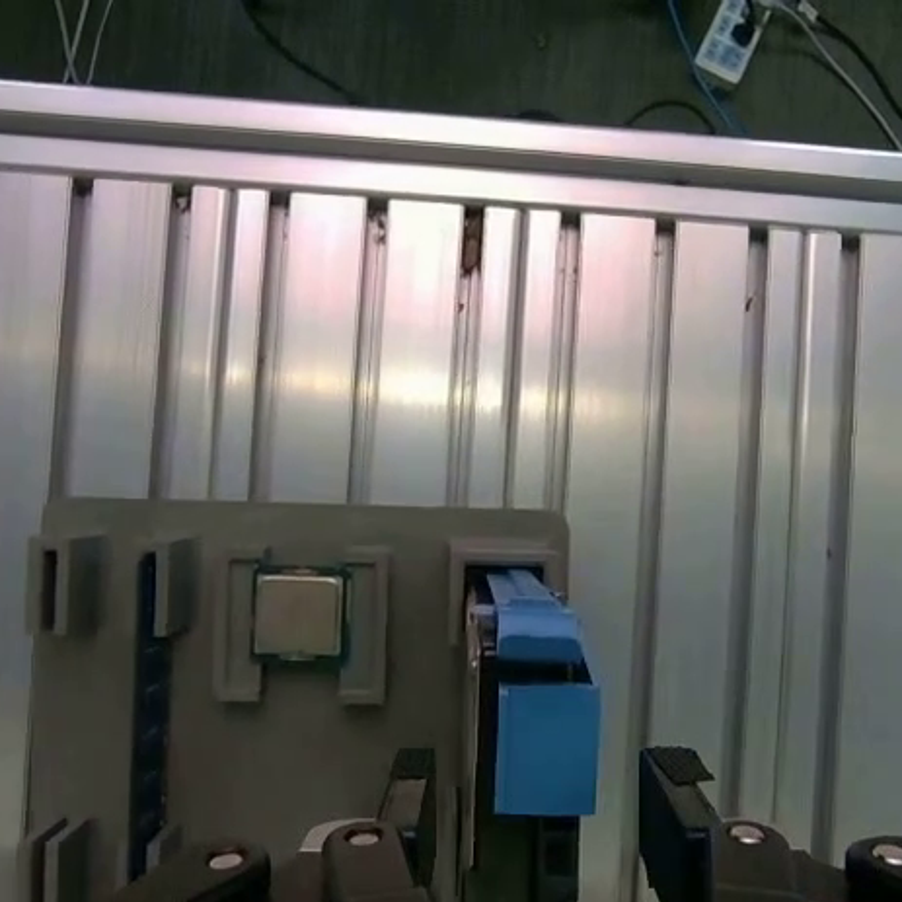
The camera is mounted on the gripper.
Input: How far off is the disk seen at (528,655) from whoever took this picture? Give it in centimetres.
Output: roughly 15.4 centimetres
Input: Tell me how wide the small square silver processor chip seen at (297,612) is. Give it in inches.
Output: roughly 1.3 inches
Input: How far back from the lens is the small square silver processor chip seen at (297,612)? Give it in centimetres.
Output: roughly 29.1 centimetres
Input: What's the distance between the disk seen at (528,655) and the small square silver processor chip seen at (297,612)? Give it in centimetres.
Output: roughly 15.9 centimetres
